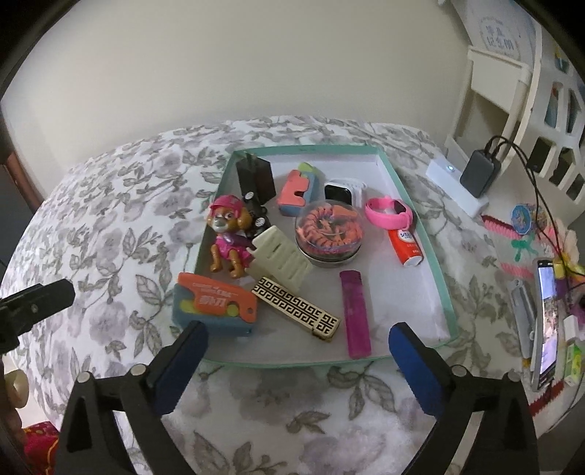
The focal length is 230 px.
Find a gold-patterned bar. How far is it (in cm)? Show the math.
Pixel: (298, 309)
Opposite edges: (255, 285), (335, 331)
Apparent size = sqrt((335 - 255)**2 + (331 - 285)**2) = 92 px
Real size ~ 7.8 cm
Distance from the camera = focal length * real size / apparent size = 230 * 7.8 / 92 = 19.5 cm
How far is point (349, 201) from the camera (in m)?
0.24
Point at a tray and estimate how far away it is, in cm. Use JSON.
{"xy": [444, 289], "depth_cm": 17.5}
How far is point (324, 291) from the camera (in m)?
0.21
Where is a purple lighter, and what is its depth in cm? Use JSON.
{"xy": [355, 314], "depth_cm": 18.5}
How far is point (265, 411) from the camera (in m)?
0.15
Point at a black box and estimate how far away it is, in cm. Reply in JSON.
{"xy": [256, 175], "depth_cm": 24.3}
